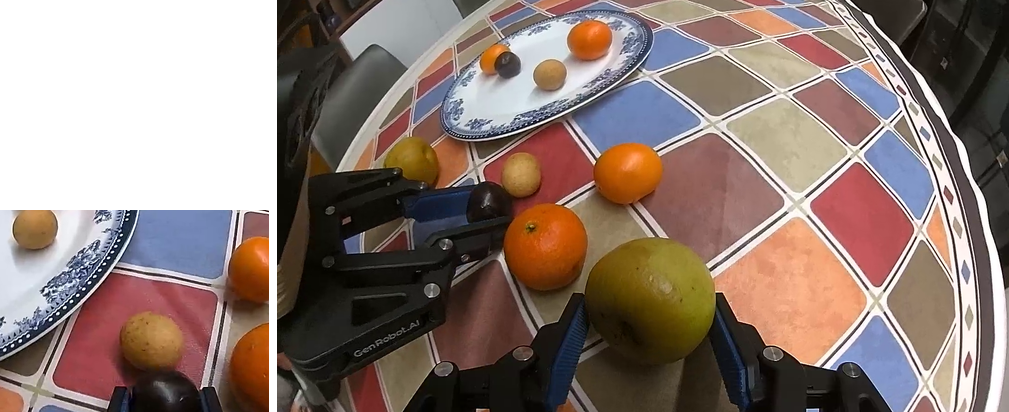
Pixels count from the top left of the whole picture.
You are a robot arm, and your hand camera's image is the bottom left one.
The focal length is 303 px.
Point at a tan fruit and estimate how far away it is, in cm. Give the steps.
Location: (151, 340)
Edge pixels: (119, 341), (184, 341)
Apparent size = 184 − 119 = 65 px
Real size ≈ 2.7 cm
Distance = focal length × real size / apparent size = 303 × 2.7 / 65 = 12.6 cm
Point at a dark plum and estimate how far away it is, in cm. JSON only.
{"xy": [165, 408], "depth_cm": 10.3}
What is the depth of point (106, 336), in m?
0.142
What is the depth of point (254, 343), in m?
0.111
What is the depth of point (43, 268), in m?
0.158
